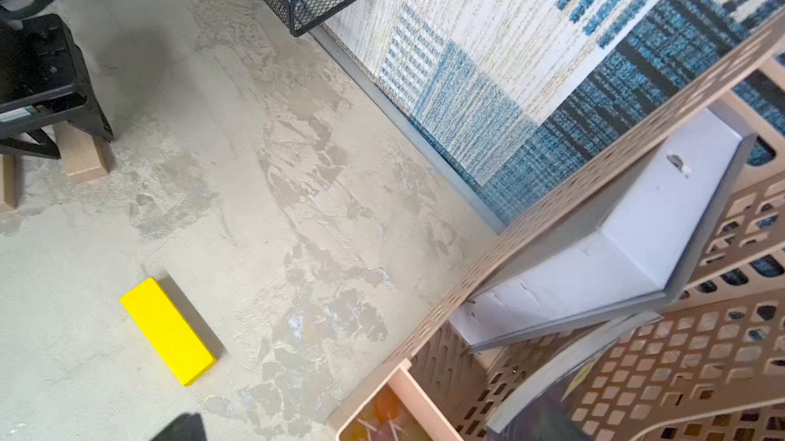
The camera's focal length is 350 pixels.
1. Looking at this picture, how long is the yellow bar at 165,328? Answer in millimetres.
92
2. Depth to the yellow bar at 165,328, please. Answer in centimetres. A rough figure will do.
30
